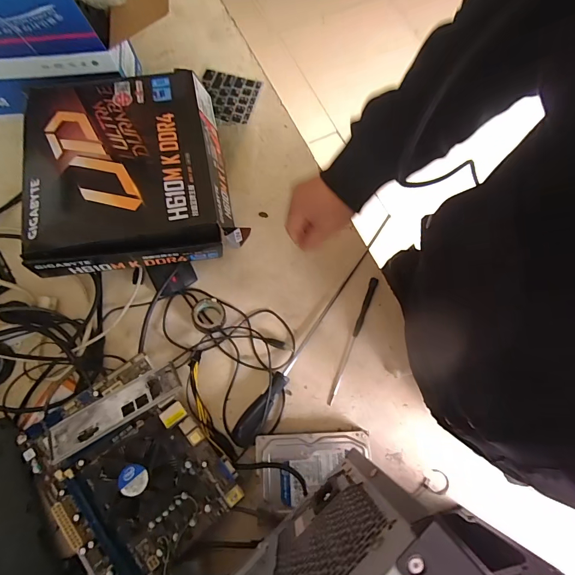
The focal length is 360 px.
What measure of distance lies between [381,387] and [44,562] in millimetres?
446

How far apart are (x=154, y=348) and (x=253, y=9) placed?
1.626 m

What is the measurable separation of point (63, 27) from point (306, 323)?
0.467 meters

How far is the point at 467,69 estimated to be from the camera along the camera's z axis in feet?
1.074

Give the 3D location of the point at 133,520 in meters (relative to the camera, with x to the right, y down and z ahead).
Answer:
(-0.162, 0.246, 0.380)

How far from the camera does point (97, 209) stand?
16.38 inches

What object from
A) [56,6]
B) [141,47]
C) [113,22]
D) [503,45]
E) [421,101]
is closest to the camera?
[503,45]

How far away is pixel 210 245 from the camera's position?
461 millimetres

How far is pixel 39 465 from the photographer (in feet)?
1.313

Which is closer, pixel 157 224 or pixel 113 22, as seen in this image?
pixel 157 224

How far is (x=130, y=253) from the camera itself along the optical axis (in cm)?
43.3

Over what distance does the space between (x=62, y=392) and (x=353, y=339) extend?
39.2 centimetres

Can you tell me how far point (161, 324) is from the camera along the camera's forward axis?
502mm

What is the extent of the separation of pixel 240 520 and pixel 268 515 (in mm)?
34

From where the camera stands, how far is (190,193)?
17.25 inches

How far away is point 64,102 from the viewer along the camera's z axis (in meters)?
0.455

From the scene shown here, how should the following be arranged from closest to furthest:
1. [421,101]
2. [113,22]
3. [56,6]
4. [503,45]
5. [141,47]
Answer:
[503,45] → [421,101] → [56,6] → [113,22] → [141,47]

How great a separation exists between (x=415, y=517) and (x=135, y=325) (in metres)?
0.441

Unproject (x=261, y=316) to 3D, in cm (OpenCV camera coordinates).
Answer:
(-3.7, 4.1, 51.5)

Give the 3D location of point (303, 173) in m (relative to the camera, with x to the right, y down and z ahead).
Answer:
(0.025, -0.183, 0.577)

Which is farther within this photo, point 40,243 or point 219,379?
point 219,379

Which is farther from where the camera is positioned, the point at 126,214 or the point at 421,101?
the point at 126,214

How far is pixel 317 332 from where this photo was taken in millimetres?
508
